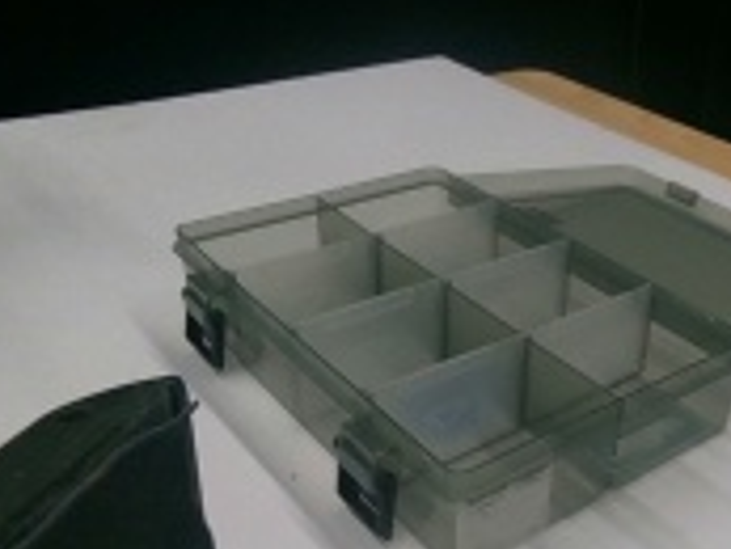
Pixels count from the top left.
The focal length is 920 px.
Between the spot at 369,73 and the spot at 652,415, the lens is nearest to the spot at 652,415.
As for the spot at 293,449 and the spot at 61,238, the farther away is the spot at 61,238.
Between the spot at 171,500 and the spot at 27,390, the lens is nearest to the spot at 171,500.
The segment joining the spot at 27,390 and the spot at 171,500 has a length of 30.4 centimetres.
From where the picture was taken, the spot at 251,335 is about 35.2 centimetres away.
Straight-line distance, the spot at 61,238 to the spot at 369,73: 32.2 centimetres.
